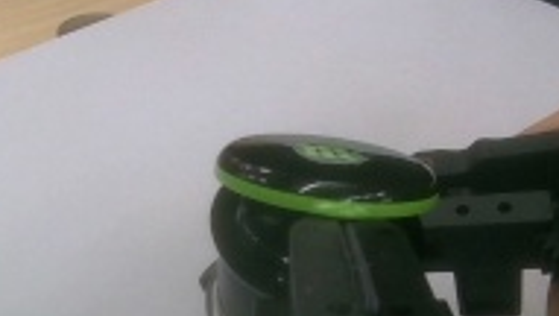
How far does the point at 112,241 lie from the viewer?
247 mm

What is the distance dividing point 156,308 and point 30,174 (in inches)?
3.55

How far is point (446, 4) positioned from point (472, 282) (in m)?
0.31

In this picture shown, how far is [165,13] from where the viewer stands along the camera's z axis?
1.279 feet

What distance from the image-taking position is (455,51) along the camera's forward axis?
0.40m

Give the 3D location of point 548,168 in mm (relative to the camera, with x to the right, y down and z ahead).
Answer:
(66, 3, 156)

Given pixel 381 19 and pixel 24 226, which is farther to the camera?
pixel 381 19

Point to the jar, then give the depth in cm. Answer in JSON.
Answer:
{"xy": [250, 261], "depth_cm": 12.8}

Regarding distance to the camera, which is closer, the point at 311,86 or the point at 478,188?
the point at 478,188

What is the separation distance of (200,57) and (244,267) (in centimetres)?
24.5

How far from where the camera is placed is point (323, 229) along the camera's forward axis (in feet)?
0.32

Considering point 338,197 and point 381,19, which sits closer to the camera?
point 338,197

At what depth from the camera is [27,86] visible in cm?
31.7

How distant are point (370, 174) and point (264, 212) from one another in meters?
0.02

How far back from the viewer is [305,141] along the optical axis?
139 millimetres

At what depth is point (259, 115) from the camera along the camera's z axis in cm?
32.3

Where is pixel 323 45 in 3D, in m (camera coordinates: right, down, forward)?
(0.026, -0.066, 0.384)

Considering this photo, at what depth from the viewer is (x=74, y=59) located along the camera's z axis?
0.34 meters
